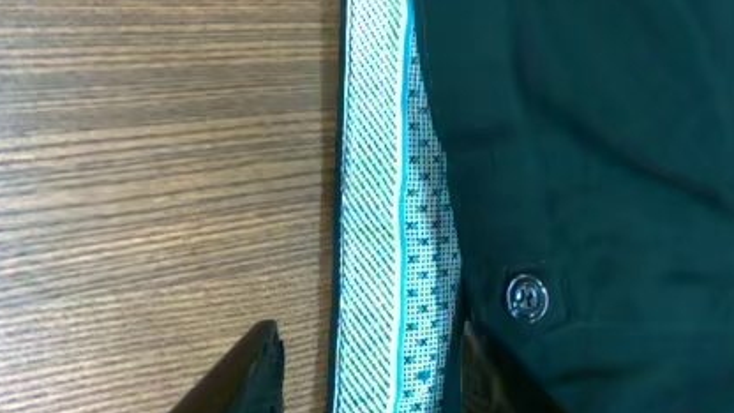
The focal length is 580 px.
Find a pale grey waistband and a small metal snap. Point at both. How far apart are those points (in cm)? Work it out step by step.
Pale grey waistband: at (385, 163), depth ≈ 17.0 cm
Small metal snap: at (528, 295), depth ≈ 18.4 cm
Difference in the image plane ≈ 6.3 cm
Depth difference = 18.4 - 17.0 = 1.4 cm
Distance = √(difference in the image plane² + depth difference²) = √(6.3² + 1.4²) = 6.5 cm
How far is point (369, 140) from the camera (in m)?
0.17
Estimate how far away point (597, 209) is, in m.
0.20
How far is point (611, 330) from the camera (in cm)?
20.1
